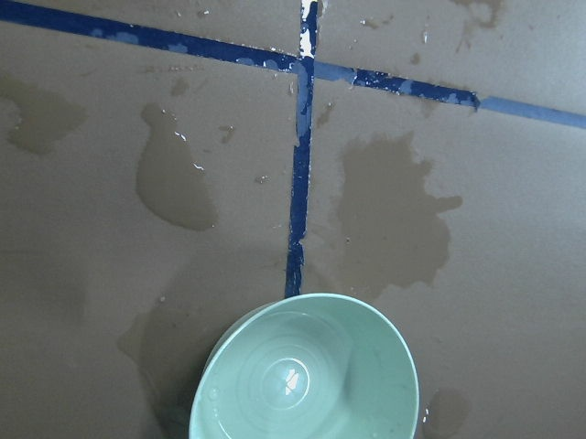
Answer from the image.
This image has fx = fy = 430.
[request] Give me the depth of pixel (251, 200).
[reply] Roughly 235 mm.
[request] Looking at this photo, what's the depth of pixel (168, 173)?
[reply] Roughly 220 mm.
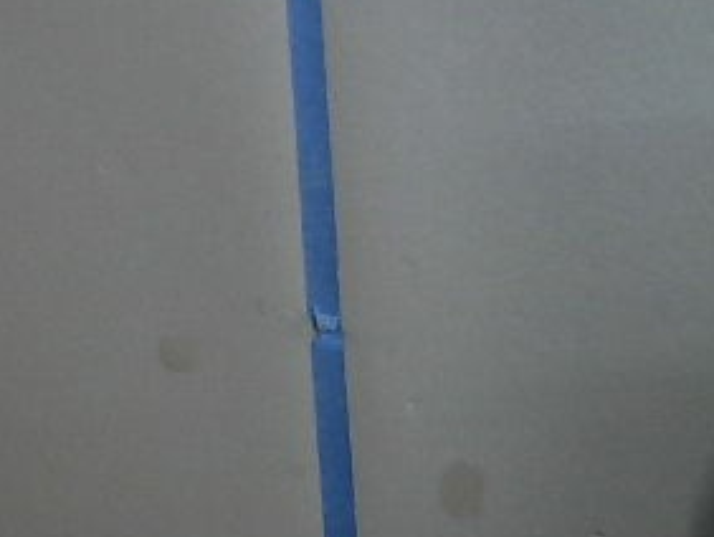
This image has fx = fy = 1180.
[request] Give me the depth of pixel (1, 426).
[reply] Roughly 329 mm.
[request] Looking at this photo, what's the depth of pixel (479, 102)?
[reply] Roughly 352 mm.
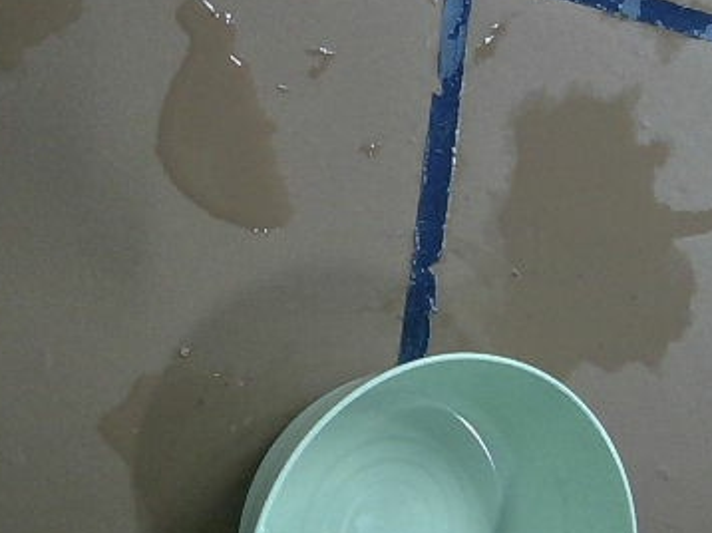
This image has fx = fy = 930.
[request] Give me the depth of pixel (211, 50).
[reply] Roughly 264 mm.
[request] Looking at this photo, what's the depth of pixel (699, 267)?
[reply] Roughly 334 mm.
